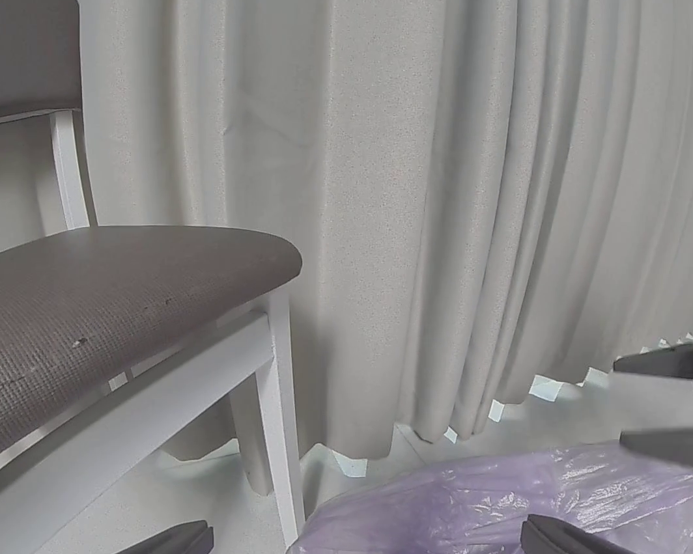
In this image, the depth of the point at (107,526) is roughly 38.5 centimetres.
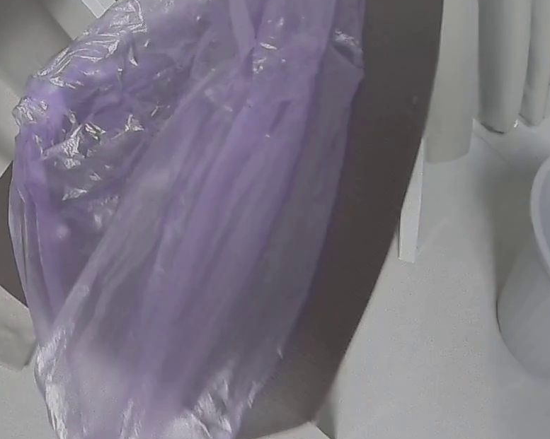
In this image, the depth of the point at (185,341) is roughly 12.8 centimetres.
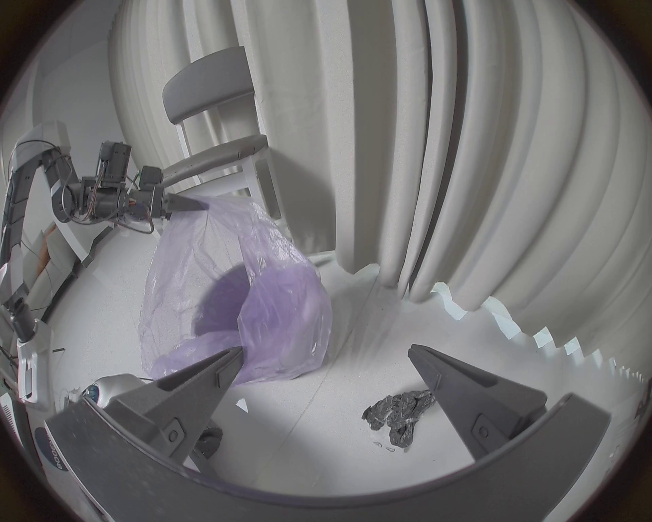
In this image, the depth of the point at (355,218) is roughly 42.4 centimetres.
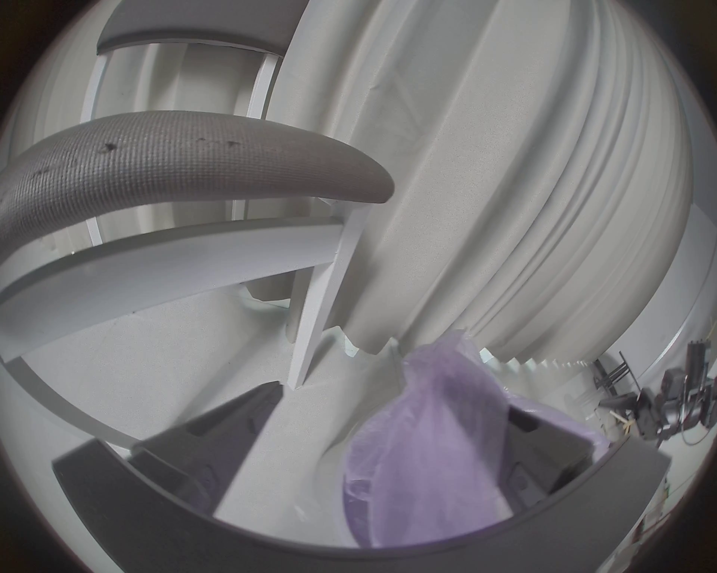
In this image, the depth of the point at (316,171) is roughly 8.8 centimetres.
